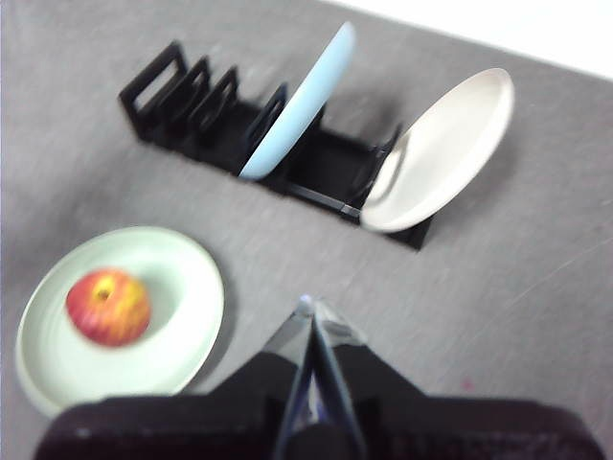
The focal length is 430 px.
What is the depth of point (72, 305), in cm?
39.1
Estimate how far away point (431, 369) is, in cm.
43.5
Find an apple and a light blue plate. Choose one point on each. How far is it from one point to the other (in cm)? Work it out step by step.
Apple: at (107, 302), depth ~ 39.7 cm
Light blue plate: at (311, 95), depth ~ 39.5 cm
Gap across the image ~ 26.6 cm
Depth gap = 39.7 - 39.5 = 0.2 cm
Straight-line distance = sqrt(gap across the image**2 + depth gap**2) = sqrt(26.6**2 + 0.2**2) = 26.6 cm
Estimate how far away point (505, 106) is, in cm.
38.4
